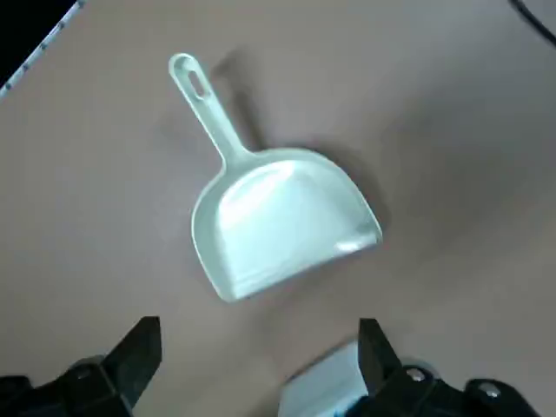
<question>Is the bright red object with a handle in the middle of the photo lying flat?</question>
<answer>It's pale green, not red.</answer>
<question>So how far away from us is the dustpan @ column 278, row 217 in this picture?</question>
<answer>It's about 45.8 centimetres away.</answer>
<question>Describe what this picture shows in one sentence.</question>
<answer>A pale green dustpan lies on a plain greyish-brown surface, with black gripper fingers and part of a pale object at the bottom edge.</answer>
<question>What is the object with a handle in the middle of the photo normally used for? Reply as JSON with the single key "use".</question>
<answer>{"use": "collecting swept-up dust and dirt"}</answer>
